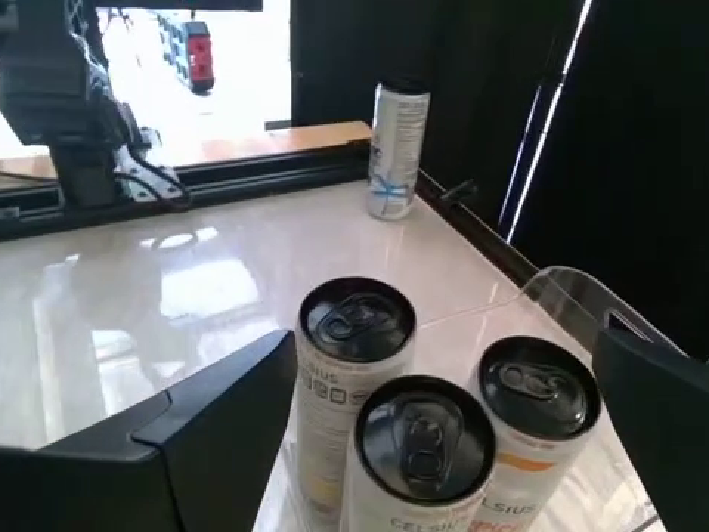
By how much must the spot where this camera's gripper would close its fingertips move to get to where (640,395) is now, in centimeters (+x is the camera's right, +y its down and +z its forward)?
(3.0, 0.5, -2.5)

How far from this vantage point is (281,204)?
59.4 centimetres

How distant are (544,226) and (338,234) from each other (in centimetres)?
71.4

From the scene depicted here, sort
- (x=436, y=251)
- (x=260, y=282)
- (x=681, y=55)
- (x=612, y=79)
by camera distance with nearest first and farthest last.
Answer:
(x=260, y=282), (x=436, y=251), (x=681, y=55), (x=612, y=79)

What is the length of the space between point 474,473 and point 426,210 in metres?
0.471

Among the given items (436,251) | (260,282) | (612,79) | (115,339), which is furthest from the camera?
(612,79)

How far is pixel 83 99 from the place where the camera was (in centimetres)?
44.8

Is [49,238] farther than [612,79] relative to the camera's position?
No

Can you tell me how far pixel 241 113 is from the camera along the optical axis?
2863mm

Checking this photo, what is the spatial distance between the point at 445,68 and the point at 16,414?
0.810 metres

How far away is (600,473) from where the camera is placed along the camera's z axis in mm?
341

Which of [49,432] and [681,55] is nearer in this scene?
[49,432]

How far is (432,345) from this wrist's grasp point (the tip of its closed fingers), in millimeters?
335

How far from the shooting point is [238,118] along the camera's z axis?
2.819 metres

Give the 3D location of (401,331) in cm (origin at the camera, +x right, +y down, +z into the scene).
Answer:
(2.2, 3.1, 22.1)

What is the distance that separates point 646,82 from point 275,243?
0.733 m

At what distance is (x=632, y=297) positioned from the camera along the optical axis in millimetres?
958

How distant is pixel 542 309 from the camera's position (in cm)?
48.2

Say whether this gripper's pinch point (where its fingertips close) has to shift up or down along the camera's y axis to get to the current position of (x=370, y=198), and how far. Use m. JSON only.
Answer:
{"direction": "up", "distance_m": 0.099}

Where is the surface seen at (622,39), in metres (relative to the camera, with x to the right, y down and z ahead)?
(0.487, -0.413, 0.814)

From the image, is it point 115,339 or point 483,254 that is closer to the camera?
point 115,339

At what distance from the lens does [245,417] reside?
82 millimetres

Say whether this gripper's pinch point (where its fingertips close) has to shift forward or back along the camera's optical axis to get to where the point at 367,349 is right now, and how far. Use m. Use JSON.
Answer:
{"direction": "forward", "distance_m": 0.105}

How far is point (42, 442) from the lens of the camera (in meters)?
0.342

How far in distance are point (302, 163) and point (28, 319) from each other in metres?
0.363

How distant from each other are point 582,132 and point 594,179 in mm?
100

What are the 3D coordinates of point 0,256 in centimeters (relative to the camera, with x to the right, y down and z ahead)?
(-32.9, -0.9, 48.1)
